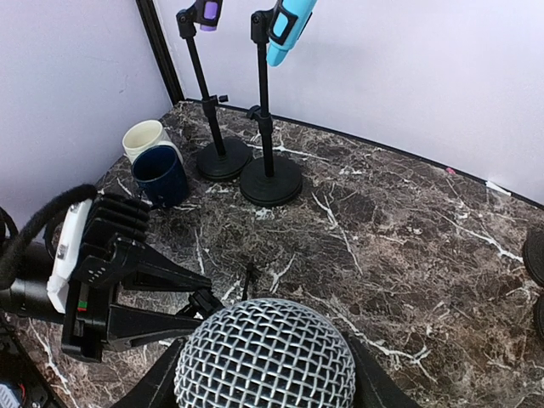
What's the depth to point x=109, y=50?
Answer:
Estimated at 54.9 cm.
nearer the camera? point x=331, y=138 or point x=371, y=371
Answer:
Should be point x=371, y=371.
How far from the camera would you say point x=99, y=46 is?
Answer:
Maybe 52.3 cm.
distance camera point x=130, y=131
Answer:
Roughly 55.6 cm.
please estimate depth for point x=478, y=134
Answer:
I'd say 43.5 cm.
